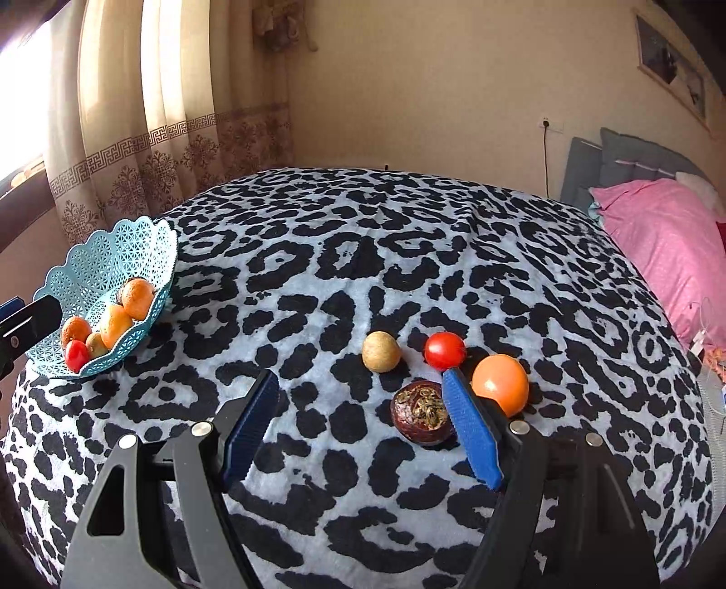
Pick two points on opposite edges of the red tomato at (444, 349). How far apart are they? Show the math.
Actual size ≈ 2.8 cm
Opposite edges: (424, 357), (464, 343)
Size in the image = √((464 − 424)² + (357 − 343)²) = 42 px
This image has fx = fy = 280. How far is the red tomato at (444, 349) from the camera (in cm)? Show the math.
Distance from the camera = focal length × actual size ÷ size in the image = 280 × 2.8 ÷ 42 = 18.7 cm
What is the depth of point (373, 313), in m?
0.226
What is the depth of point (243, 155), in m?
1.117
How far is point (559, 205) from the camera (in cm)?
39.9
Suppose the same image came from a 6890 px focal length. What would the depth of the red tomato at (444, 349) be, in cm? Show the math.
Distance from the camera = focal length × actual size ÷ size in the image = 6890 × 2.8 ÷ 42 = 459.3 cm
